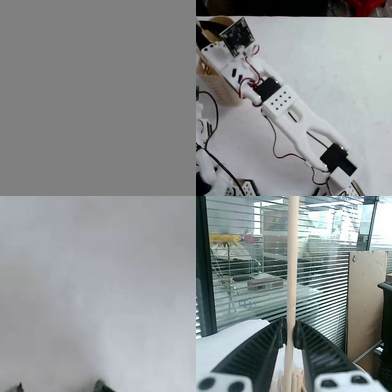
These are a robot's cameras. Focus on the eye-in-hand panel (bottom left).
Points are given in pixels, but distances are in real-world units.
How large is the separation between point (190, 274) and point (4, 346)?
0.186ft

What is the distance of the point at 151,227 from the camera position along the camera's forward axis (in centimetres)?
12.3

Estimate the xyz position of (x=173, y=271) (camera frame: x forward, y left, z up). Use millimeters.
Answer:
(124, -20, 6)

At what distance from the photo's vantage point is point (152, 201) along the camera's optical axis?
0.122m

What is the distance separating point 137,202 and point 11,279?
41mm

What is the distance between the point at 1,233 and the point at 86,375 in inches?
1.89

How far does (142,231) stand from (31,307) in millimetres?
38

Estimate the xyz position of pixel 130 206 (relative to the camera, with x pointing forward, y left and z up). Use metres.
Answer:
(0.122, -0.009, 0.023)

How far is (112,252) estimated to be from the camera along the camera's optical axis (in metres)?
0.123

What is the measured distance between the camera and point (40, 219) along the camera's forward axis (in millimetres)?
123

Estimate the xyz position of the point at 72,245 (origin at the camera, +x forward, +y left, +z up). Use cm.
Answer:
(12.3, 0.7, 1.4)

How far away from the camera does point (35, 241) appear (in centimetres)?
12.4

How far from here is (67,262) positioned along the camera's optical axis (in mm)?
124

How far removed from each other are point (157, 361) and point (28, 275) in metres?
0.044

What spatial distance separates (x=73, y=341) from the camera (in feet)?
0.413

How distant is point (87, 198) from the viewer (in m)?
0.122

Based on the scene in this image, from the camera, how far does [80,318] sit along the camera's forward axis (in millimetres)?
125
